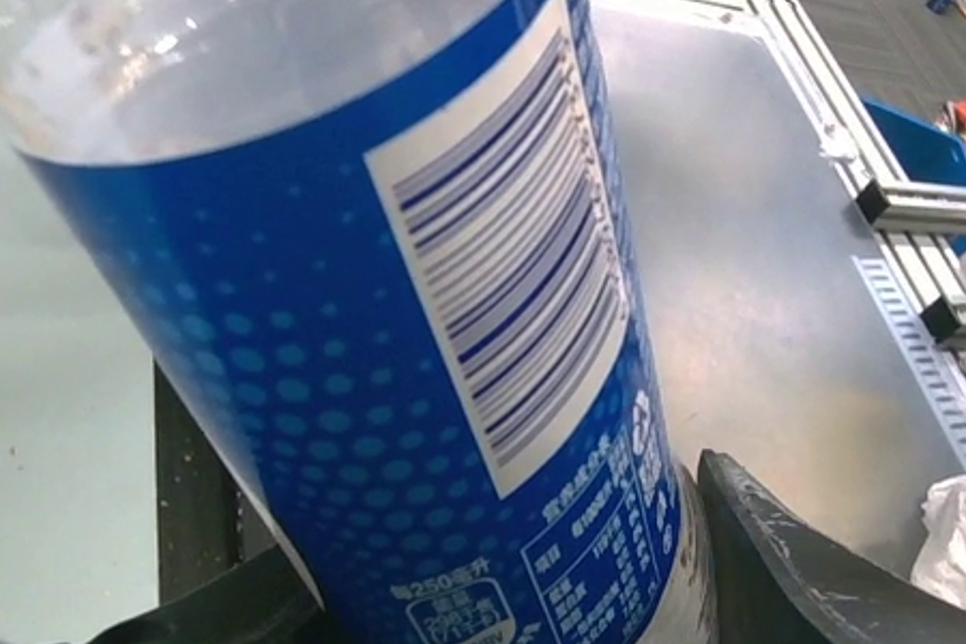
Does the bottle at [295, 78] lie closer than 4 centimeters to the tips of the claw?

no

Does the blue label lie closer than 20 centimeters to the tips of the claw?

yes

